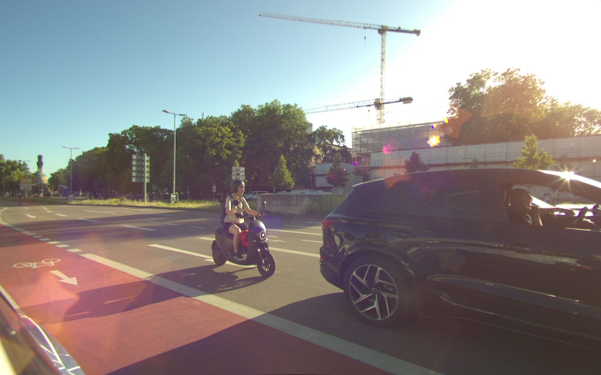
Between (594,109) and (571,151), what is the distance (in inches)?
864

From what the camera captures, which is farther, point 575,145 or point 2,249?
point 575,145

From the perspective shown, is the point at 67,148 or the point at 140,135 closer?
the point at 67,148

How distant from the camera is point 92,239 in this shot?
9.82m

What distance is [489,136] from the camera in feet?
183

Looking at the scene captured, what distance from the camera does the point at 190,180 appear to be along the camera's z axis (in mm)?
67012

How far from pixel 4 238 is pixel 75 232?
196 centimetres

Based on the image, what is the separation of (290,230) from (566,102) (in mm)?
66267

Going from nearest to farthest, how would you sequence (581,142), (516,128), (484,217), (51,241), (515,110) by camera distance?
(484,217) → (51,241) → (581,142) → (515,110) → (516,128)

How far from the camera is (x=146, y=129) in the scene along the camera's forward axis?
7450cm

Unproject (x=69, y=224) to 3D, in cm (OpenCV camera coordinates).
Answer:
(-1081, 177, 1495)

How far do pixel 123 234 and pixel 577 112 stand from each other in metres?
73.2

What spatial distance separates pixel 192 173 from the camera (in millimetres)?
60468

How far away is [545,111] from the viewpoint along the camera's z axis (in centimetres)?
4508

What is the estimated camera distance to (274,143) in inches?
3025

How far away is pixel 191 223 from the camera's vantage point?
1448cm

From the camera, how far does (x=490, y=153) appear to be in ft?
142

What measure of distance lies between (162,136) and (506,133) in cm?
7111

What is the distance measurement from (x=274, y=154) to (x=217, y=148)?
14285mm

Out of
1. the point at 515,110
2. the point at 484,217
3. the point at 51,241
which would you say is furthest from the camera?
the point at 515,110

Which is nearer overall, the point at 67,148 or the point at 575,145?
the point at 575,145

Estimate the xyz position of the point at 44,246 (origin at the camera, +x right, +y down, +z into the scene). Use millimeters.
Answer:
(-7014, 1635, 8704)

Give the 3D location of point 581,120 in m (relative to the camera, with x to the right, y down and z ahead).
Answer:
(48.29, -10.82, 52.89)
